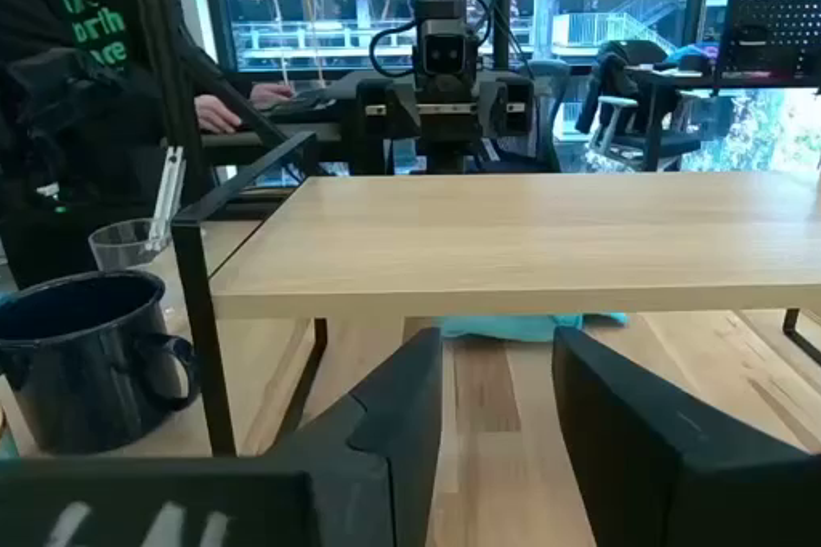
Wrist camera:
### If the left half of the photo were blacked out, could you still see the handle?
no

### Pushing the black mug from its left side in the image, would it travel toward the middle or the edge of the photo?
the middle

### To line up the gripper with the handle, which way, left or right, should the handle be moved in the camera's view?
right

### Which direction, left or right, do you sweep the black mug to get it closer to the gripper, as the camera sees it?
right

